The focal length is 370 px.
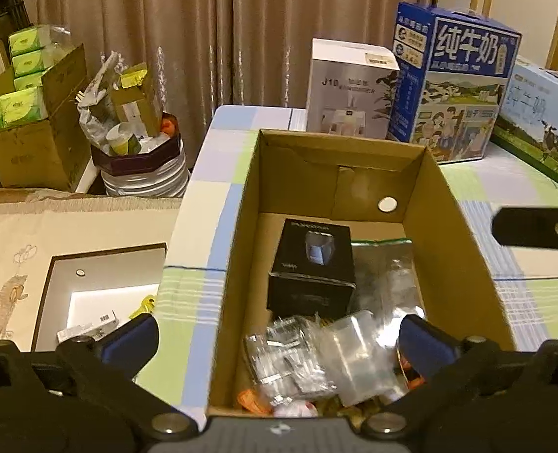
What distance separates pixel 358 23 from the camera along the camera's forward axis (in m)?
1.326

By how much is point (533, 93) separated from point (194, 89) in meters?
1.392

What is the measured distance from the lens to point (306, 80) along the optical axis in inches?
59.57

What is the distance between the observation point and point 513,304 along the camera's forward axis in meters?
0.403

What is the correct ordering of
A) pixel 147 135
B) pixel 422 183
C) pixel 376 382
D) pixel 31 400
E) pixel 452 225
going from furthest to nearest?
pixel 147 135
pixel 422 183
pixel 452 225
pixel 376 382
pixel 31 400

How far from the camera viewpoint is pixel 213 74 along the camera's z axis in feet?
4.911

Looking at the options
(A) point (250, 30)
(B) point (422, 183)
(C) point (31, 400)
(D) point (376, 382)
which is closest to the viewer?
(C) point (31, 400)

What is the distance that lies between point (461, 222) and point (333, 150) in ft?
0.576

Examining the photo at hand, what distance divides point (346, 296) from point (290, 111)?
0.520 metres

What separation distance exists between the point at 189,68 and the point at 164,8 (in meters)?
0.310

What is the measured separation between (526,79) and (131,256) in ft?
2.904

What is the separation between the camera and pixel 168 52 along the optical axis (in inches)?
56.64

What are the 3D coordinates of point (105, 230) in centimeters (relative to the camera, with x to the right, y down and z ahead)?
(-43.1, 1.1, 84.2)

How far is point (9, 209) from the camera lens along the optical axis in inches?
34.94

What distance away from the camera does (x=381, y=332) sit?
30.1 cm

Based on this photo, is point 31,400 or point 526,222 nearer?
point 31,400

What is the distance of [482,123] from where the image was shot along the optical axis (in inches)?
23.55

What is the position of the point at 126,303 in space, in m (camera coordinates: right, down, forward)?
(-0.306, 0.155, 0.682)

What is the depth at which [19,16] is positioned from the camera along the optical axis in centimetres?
120.1

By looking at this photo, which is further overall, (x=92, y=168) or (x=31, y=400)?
(x=92, y=168)

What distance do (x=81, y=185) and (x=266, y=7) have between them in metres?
1.008

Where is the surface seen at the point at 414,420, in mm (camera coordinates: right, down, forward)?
(26, 37, 59)
